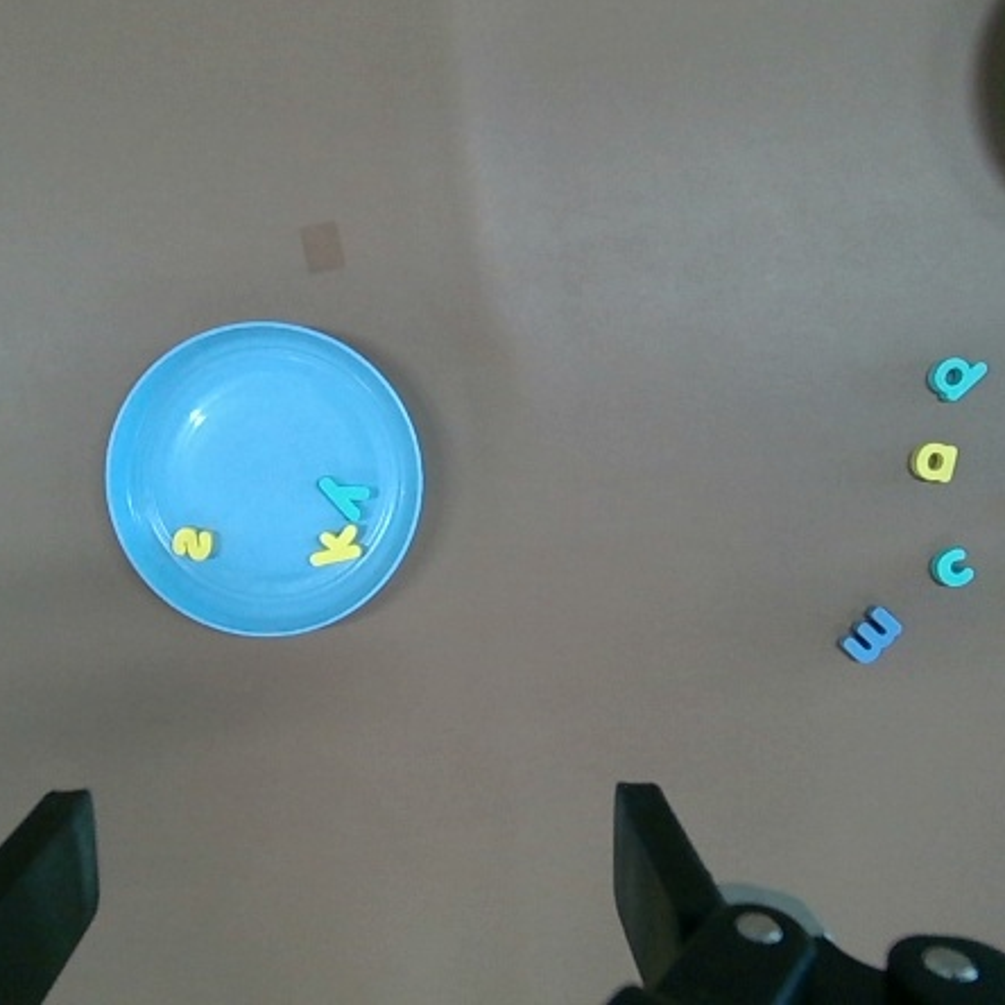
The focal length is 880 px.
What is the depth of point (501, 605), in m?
0.582
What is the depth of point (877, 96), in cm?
54.9
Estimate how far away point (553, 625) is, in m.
0.584
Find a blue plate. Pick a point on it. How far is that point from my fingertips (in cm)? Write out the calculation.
Where the fingertips would meet: at (359, 803), depth: about 16.4 cm
Blue plate: at (254, 410), depth: about 56.4 cm
Forward = object depth - fingertip depth = 56.4 - 16.4 = 40.0 cm
Right of the fingertips: about -9.2 cm
Down from the fingertips: about -10.1 cm
Distance = sqrt(forward^2 + right^2 + down^2) = sqrt(40.0^2 + (-9.2)^2 + (-10.1)^2) = 42.3 cm
